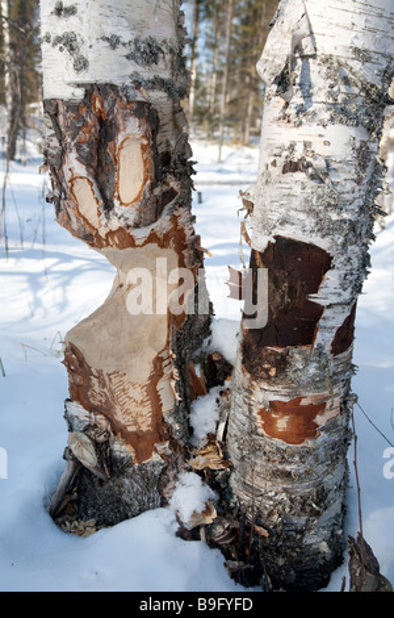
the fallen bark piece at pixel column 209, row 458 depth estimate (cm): 126
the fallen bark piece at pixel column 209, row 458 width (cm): 6
